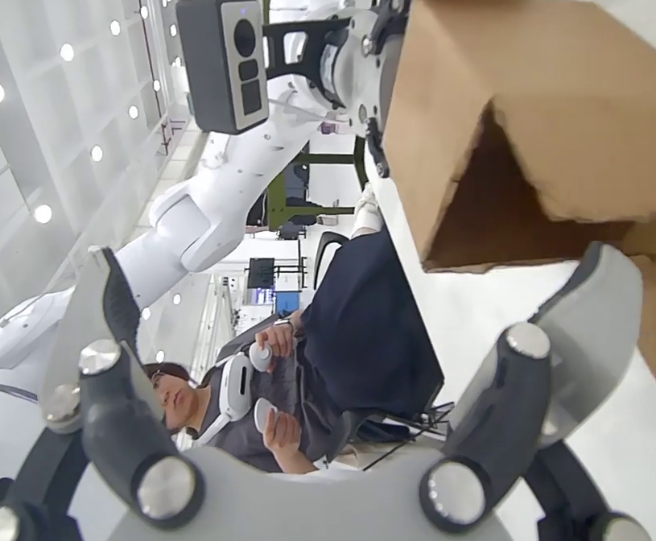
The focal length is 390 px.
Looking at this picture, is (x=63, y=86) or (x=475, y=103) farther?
(x=63, y=86)

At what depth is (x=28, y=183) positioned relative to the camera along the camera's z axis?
4.781 meters

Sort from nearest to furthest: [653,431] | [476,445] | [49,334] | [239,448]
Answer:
[476,445], [653,431], [49,334], [239,448]

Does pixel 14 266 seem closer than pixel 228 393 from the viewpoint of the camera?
No

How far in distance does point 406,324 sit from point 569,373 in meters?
0.625

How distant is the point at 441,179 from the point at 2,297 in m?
5.714

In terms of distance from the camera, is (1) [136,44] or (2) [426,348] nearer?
(2) [426,348]

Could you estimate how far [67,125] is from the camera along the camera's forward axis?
5.025m

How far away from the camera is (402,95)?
16.0 cm

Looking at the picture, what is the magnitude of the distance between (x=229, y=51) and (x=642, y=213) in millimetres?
175

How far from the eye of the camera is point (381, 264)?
2.144 ft

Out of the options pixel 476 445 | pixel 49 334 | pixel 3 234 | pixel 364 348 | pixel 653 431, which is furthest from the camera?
pixel 3 234

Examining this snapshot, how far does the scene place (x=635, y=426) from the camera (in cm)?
15.2

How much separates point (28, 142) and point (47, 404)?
19.586ft

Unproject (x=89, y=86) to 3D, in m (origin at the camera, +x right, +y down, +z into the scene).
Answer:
(-3.617, -2.735, 5.345)

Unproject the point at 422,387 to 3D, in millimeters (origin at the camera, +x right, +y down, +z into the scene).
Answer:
(175, 223, 755)

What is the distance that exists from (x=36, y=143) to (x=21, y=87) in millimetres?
685

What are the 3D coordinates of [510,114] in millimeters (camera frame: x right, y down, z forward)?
(49, -42, 99)

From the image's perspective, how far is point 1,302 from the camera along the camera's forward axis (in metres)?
4.340

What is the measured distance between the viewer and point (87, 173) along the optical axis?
5582 millimetres

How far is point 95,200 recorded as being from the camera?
5.813 m

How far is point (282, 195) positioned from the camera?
1.108 meters

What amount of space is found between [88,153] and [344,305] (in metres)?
6.380
